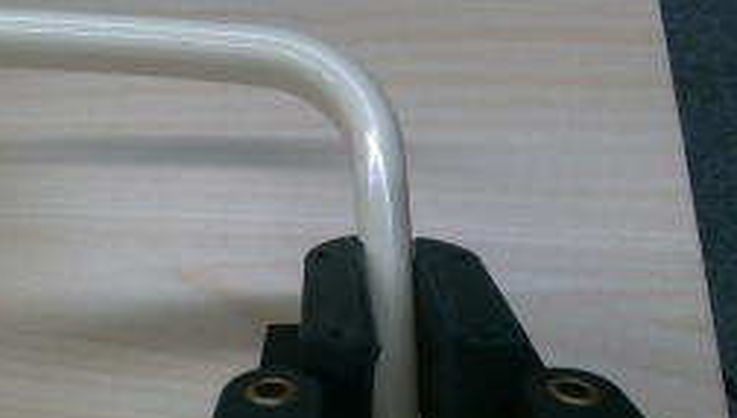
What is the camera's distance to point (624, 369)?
158 millimetres

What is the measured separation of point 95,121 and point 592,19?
0.17 meters

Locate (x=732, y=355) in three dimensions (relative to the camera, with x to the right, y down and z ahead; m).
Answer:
(0.459, 0.186, 0.817)

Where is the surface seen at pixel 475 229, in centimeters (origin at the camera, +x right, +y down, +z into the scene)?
(3.0, 0.6, 18.0)

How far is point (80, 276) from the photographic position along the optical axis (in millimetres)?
179

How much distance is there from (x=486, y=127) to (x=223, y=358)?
10.3 cm

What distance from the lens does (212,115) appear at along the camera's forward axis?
0.675ft

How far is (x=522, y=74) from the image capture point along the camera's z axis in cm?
20.7

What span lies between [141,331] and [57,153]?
0.07 m

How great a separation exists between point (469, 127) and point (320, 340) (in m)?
0.13

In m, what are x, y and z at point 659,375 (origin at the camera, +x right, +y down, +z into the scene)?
(0.071, 0.041, 0.158)

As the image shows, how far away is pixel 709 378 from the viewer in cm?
15.7

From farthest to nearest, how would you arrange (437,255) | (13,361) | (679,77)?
(679,77)
(13,361)
(437,255)

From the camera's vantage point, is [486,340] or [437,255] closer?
[486,340]

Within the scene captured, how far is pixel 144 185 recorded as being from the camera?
7.63 inches

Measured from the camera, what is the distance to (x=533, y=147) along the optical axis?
0.633 ft

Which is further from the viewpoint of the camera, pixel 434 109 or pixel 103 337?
pixel 434 109

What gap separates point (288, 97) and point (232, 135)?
2.2 cm

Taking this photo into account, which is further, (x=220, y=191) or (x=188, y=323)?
(x=220, y=191)

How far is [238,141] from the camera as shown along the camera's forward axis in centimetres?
20.0

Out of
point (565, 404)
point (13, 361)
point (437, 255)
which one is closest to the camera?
point (565, 404)

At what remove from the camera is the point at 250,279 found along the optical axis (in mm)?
176

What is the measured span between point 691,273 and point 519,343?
0.382 feet
